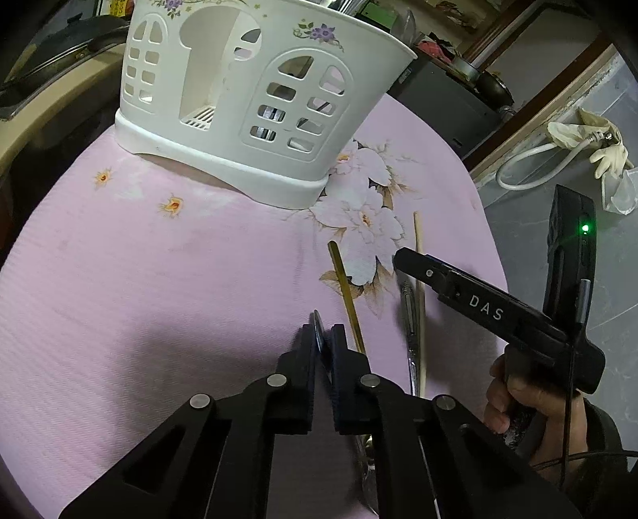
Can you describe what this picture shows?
A black gripper reaches toward utensils and a chopstick-like stick on a pink floral table cover, with a white perforated holder behind them and a hand gripping a black handheld device at the right.
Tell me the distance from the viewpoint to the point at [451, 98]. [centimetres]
82.0 centimetres.
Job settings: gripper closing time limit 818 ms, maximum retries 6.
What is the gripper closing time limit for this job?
The gripper closing time limit is 818 ms.
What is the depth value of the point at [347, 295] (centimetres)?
15.9 centimetres.
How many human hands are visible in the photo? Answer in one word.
One
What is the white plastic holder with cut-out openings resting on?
The pink table cover
